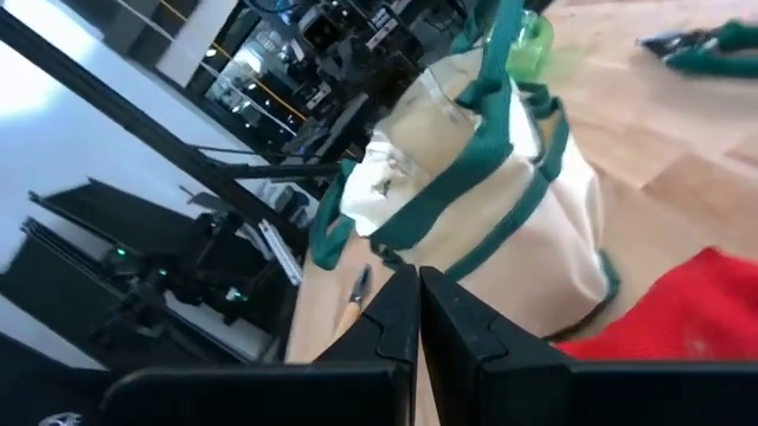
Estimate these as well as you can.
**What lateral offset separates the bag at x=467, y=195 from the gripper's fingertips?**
My estimate is 3.0 cm right.

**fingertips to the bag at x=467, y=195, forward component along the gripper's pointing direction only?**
8.8 cm more.

